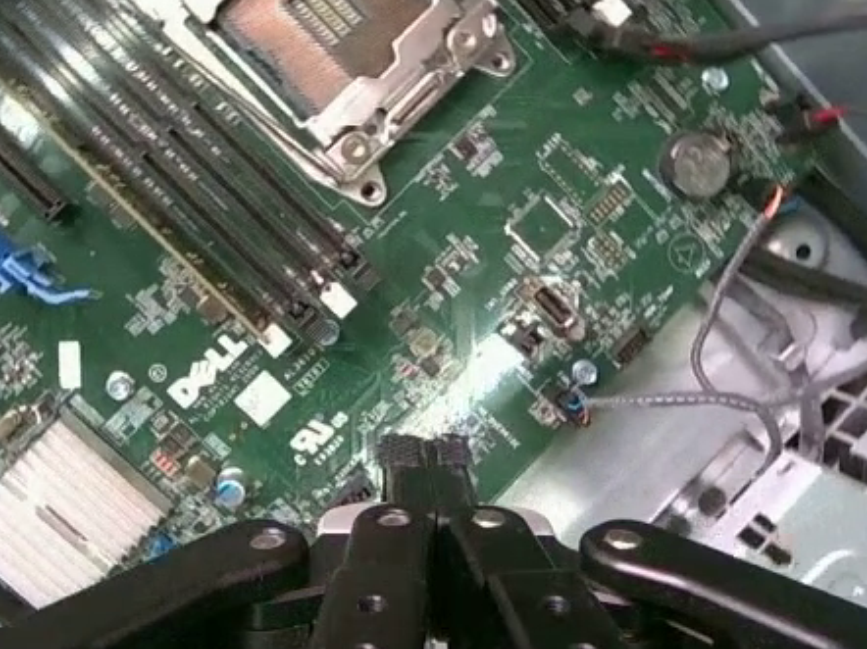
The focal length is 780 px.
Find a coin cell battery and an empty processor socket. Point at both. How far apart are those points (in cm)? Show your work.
Coin cell battery: at (701, 159), depth ≈ 24.0 cm
Empty processor socket: at (314, 4), depth ≈ 22.7 cm
Offset in the image plane ≈ 12.7 cm
Depth offset = 24.0 − 22.7 = 1.3 cm
Distance = √(offset in the image plane² + depth offset²) = √(12.7² + 1.3²) = 12.8 cm
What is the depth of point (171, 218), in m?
0.225
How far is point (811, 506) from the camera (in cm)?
16.6
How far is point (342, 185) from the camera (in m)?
0.231
